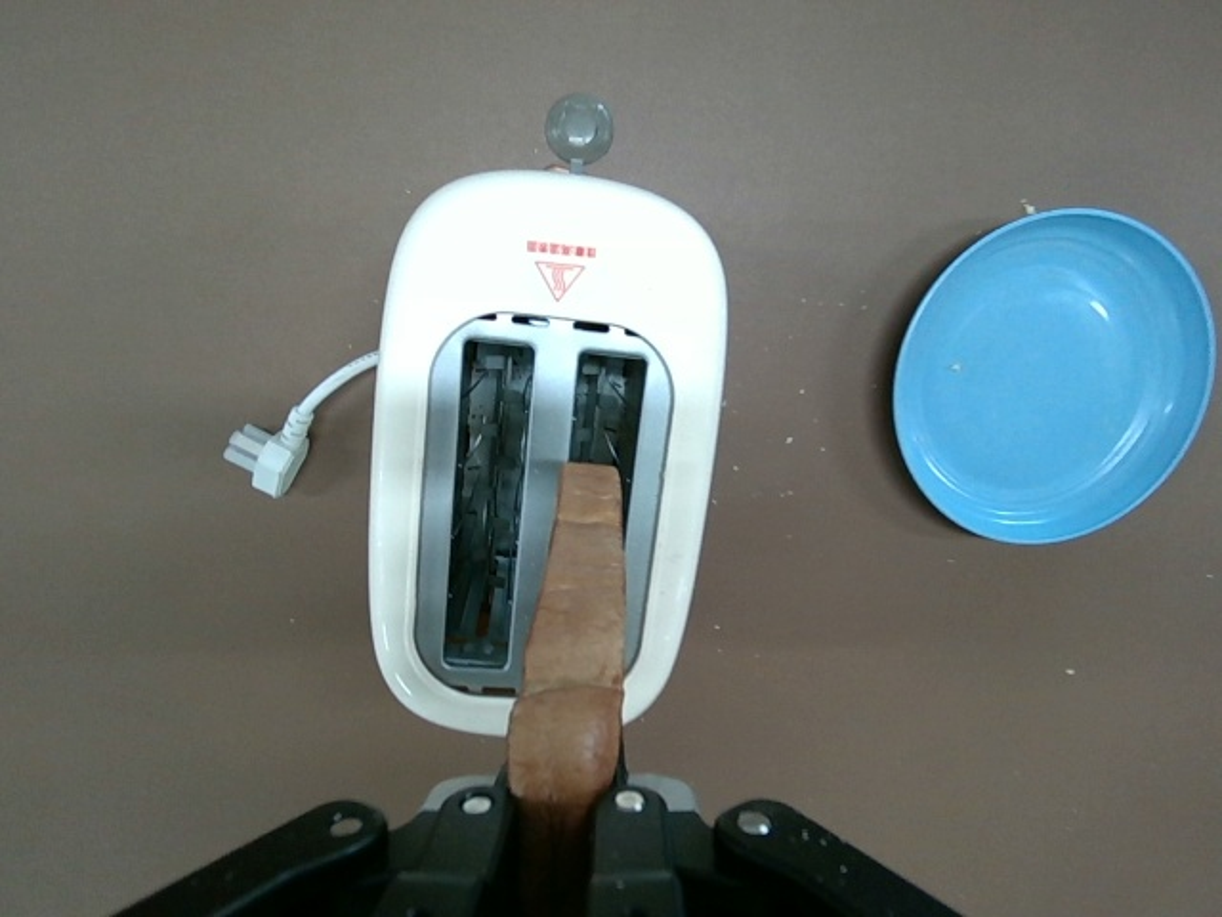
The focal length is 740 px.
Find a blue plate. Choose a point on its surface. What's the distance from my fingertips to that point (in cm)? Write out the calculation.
Where the fingertips would meet: pixel (571, 746), depth ≈ 16.4 cm
Blue plate: pixel (1054, 373), depth ≈ 45.1 cm
Forward = object depth - fingertip depth = 45.1 - 16.4 = 28.7 cm
Right of the fingertips ≈ 27.9 cm
Down from the fingertips ≈ -11.9 cm
Total distance = sqrt(forward^2 + right^2 + down^2) = sqrt(28.7^2 + 27.9^2 + (-11.9)^2) = 41.8 cm
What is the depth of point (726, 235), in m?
0.420
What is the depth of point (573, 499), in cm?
19.0
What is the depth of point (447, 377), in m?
0.266
